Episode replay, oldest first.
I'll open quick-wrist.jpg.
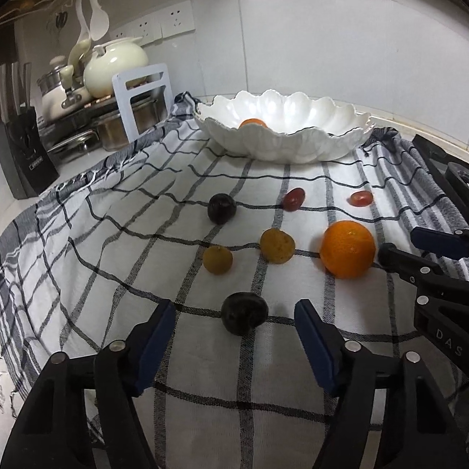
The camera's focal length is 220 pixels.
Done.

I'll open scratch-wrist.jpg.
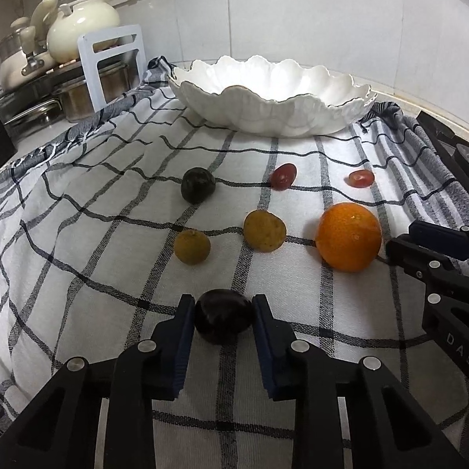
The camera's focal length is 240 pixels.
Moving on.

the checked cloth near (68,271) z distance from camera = 150 millimetres
